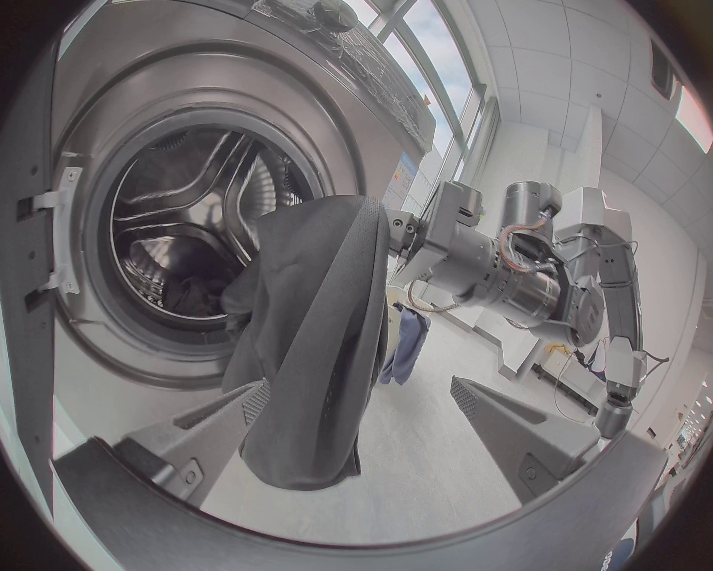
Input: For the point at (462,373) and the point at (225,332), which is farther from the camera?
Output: the point at (462,373)
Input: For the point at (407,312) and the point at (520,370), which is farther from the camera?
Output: the point at (520,370)
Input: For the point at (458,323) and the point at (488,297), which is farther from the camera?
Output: the point at (458,323)
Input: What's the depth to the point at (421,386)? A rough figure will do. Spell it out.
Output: eighty-seven centimetres
